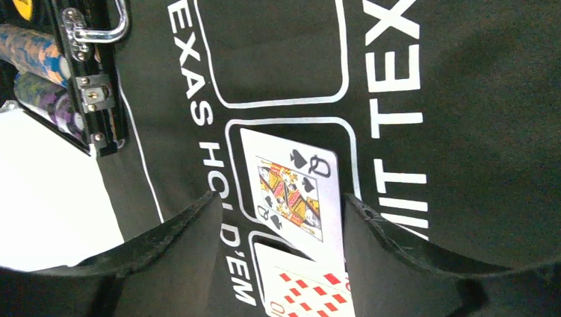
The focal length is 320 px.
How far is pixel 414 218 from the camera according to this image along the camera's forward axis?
144mm

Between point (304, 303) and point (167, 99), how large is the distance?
0.175m

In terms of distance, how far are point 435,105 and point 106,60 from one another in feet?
0.811

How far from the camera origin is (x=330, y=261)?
0.185m

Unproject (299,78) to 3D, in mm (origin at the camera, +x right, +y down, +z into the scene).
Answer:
(9, -40, 160)

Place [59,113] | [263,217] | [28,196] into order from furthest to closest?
[28,196]
[59,113]
[263,217]

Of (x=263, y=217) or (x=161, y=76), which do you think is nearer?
(x=263, y=217)

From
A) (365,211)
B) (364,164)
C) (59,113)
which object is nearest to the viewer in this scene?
(365,211)

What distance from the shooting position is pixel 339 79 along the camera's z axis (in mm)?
146

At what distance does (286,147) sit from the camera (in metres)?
0.179

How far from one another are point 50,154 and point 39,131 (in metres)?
0.033

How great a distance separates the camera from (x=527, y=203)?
0.375ft

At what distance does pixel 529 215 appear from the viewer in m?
0.115

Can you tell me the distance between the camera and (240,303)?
270 mm

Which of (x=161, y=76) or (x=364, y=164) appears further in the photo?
(x=161, y=76)

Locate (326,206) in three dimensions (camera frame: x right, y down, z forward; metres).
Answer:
(0.025, 0.026, 0.174)

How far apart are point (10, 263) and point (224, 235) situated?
35.9 cm

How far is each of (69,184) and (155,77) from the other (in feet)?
1.040

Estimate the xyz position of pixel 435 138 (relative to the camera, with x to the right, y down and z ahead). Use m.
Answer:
(0.062, -0.008, 0.127)

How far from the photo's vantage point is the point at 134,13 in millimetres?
231

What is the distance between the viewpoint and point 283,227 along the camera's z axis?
20.2 cm

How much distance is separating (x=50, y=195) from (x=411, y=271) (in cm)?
50.6

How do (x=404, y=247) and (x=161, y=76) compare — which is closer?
(x=404, y=247)
